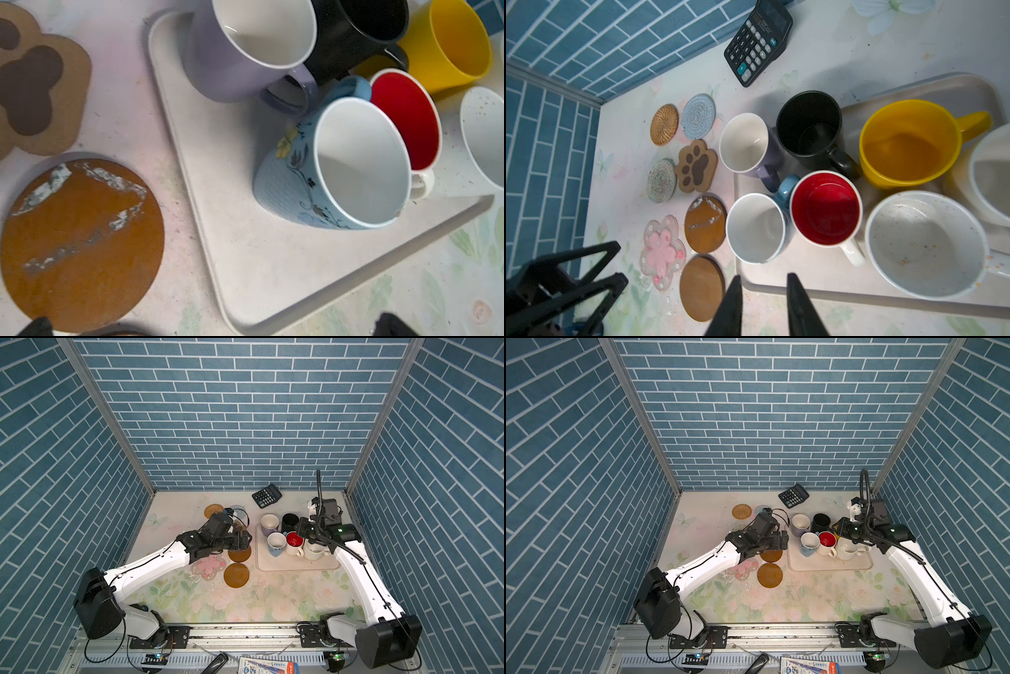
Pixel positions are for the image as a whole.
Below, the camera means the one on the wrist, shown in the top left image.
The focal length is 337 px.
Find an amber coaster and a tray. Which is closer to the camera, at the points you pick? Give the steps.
Amber coaster: pixel (82, 244), depth ≈ 23.7 cm
Tray: pixel (264, 275), depth ≈ 29.2 cm
Comparison: 23.7 < 29.2
Answer: amber coaster
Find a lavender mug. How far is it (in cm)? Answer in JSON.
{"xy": [227, 55], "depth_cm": 24.2}
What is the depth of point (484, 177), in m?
0.296
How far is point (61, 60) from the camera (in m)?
0.267
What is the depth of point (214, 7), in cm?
23.0
